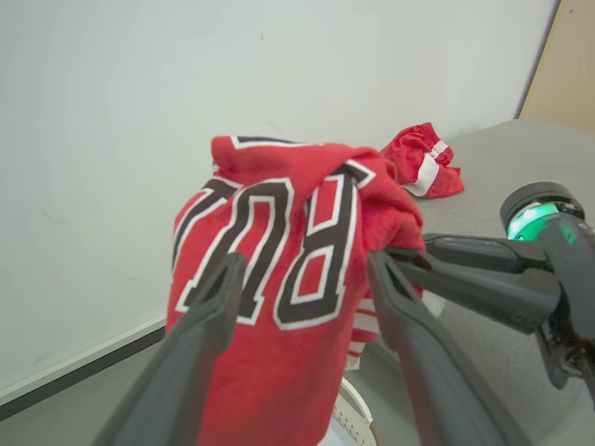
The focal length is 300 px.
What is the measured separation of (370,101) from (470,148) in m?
0.278

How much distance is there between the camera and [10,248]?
1.502ft

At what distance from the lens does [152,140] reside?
0.525 metres

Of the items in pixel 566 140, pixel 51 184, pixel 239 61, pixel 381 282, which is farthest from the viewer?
pixel 566 140

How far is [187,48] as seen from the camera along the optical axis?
500mm

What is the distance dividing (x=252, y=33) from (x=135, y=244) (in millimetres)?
448

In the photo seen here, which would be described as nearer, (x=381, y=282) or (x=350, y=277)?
(x=381, y=282)

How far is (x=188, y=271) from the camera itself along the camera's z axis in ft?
0.371

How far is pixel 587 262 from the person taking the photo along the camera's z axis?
0.124 m

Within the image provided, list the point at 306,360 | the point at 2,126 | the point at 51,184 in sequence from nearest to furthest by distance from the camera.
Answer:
the point at 306,360
the point at 2,126
the point at 51,184

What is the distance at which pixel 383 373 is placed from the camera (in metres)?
0.639

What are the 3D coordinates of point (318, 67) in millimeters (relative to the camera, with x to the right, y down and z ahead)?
(47, -338, 668)

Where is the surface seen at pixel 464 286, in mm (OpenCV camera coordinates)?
(78, 30, 138)

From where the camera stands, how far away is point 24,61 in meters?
0.387

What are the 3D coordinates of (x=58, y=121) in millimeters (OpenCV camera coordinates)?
(-345, -148, 435)

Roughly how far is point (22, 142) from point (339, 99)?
613 millimetres

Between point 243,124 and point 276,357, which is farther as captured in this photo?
point 243,124

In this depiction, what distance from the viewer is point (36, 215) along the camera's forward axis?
0.464 meters

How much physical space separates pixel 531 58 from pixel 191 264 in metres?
1.749

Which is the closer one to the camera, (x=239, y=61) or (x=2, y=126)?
(x=2, y=126)

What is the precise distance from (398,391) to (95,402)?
61.7 cm

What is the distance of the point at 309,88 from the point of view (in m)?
0.678

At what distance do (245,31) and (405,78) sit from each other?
1.653 ft
